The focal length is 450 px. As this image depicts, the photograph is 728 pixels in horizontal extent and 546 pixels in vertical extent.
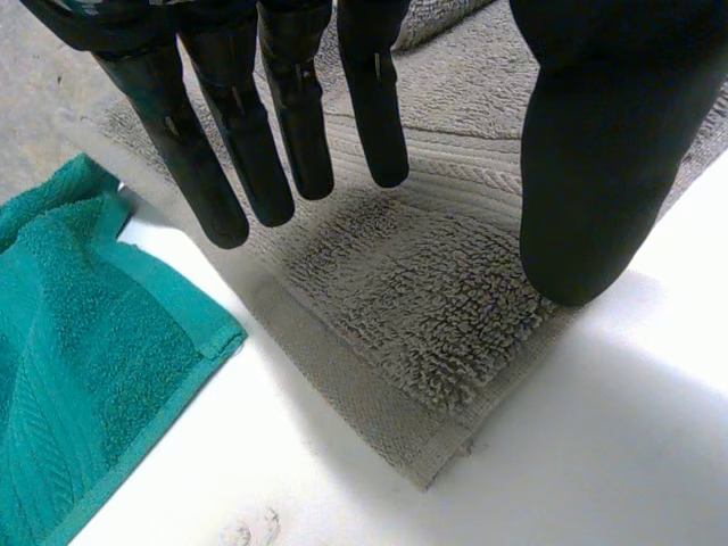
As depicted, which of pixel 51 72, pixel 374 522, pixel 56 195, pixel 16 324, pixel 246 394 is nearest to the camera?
pixel 374 522

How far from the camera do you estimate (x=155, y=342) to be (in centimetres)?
18.6

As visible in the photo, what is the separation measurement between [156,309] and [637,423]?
0.187 meters

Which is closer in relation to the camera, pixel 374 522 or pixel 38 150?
pixel 374 522

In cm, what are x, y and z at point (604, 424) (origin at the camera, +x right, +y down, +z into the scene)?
(5.7, 3.5, 10.5)

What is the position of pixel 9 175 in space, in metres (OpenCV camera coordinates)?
(-0.410, -0.117, 0.511)

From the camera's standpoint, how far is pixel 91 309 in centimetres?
21.8

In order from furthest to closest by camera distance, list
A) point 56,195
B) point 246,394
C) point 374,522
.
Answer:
point 56,195
point 246,394
point 374,522

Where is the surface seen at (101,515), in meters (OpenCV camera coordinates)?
(-0.085, 0.078, 0.143)

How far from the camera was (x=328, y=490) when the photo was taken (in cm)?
11.7

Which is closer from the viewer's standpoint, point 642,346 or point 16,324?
point 642,346

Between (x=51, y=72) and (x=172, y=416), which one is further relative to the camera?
(x=51, y=72)

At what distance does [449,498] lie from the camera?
0.106 metres

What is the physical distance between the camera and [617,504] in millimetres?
95

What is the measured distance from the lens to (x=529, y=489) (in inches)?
3.98

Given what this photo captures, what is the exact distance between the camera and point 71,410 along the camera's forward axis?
0.584 feet

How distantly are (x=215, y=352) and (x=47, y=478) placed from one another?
0.076 m

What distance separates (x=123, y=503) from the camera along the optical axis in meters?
0.142

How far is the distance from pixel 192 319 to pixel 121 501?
7.0cm

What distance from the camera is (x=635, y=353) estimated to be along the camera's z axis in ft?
0.368

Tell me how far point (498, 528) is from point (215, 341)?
11.7cm

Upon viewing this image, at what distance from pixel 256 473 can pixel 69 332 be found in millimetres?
137
